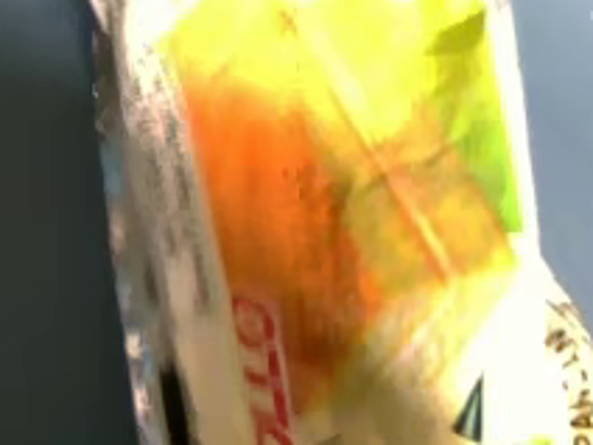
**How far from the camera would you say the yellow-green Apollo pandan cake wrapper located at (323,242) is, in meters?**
~0.089 meters

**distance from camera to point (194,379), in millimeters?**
~87 millimeters

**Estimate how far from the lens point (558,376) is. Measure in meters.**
~0.092 meters

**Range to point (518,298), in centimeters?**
~9.1 centimeters

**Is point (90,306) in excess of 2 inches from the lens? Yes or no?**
yes

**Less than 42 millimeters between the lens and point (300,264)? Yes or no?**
no

